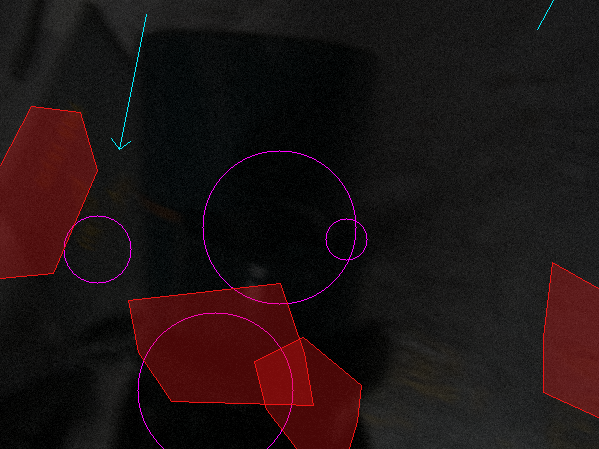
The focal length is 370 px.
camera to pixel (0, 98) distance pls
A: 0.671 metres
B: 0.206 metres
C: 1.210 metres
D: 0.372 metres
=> D: 0.372 metres
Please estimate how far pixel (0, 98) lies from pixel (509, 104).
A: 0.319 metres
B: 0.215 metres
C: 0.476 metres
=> C: 0.476 metres
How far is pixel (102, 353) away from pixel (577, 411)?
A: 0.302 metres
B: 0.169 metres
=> A: 0.302 metres
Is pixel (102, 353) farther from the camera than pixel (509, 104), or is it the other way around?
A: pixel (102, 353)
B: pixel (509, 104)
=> A: pixel (102, 353)
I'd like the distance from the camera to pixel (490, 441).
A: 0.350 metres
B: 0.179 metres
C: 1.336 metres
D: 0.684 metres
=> B: 0.179 metres
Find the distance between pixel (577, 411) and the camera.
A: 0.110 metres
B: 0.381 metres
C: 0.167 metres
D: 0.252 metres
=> C: 0.167 metres
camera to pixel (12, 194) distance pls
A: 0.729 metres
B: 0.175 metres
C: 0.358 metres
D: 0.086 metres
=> C: 0.358 metres
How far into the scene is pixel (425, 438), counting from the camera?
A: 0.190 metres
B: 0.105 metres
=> A: 0.190 metres
